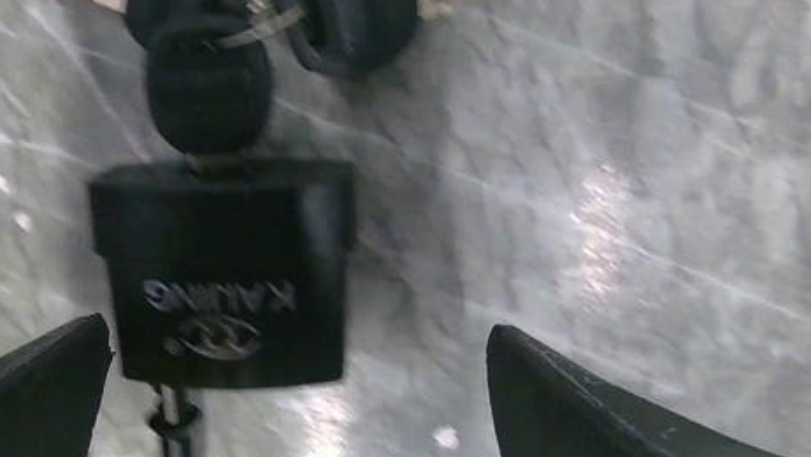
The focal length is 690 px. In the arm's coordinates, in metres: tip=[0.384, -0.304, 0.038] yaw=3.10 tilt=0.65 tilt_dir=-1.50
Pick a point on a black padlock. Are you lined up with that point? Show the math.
Black padlock: pixel (227, 264)
Spot straight below the gripper: (296, 341)
Offset right in the image ≈ -0.013 m
Offset up in the image ≈ 0.017 m
Image right, in the arm's axes = (cos(yaw), sin(yaw)) = (cos(3.10), sin(3.10)) = (-0.999, 0.042)
Image up, in the arm's axes = (-sin(yaw), cos(yaw)) = (-0.042, -0.999)
Move = offset right × image right + offset up × image up = -0.013 × (-0.999, 0.042) + 0.017 × (-0.042, -0.999) = (0.012, -0.018) m
New position = tip + move = (0.384, -0.304) + (0.012, -0.018) = (0.396, -0.322) m
Distance to move = √(0.012² + (-0.018)²) = 0.022 m
Lined up (within 0.02 m)? 0.022 ≥ 0.02, so no
